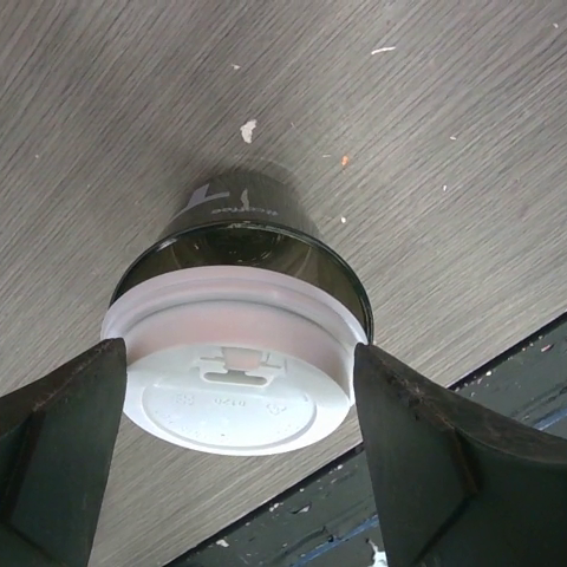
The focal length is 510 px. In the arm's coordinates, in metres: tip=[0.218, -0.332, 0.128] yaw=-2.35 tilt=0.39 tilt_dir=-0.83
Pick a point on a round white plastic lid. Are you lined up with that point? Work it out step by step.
Round white plastic lid: pixel (241, 337)
Going straight down, the gripper lands at: (238, 347)
Offset right in the picture ~ 0.001 m
Offset up in the picture ~ 0.011 m
Picture right, in the arm's axes = (cos(yaw), sin(yaw)) = (cos(-2.35), sin(-2.35)) = (-0.703, -0.711)
Picture up, in the arm's axes = (-sin(yaw), cos(yaw)) = (0.711, -0.703)
Move = offset right * picture right + offset up * picture up = 0.001 * (-0.703, -0.711) + 0.011 * (0.711, -0.703) = (0.007, -0.008) m
Target = tip + move = (0.218, -0.332) + (0.007, -0.008) = (0.225, -0.340) m
Distance to move = sqrt(0.007**2 + (-0.008)**2) = 0.011 m
Lined up (within 0.02 m)? 0.011 < 0.02, so yes
